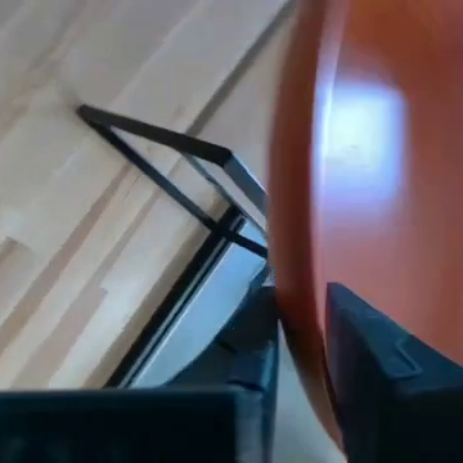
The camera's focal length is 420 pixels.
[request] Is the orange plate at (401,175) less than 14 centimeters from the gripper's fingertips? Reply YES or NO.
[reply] YES
